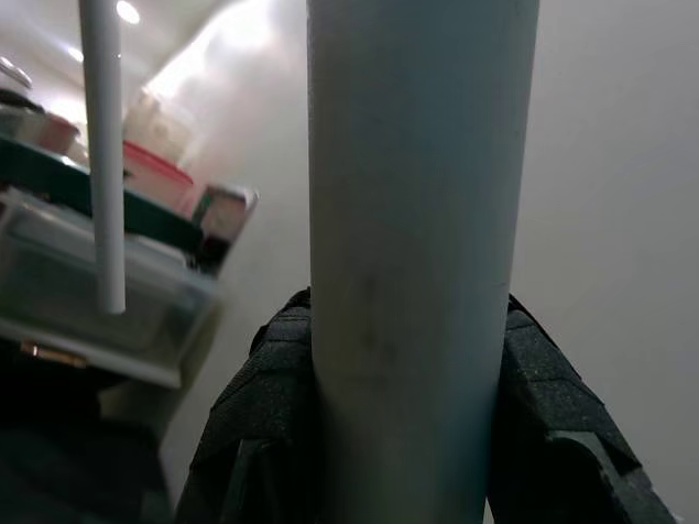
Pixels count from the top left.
Input: How far off is the spot at [347, 342] from the spot at [327, 356] in mm? Roughly is fine. Reply in plain English.
Output: About 5 mm, straight-line.
Input: distance from camera to the pale round leg at [422, 219] in mm? Roughly is fine. Reply in plain English.
Output: Around 57 mm.
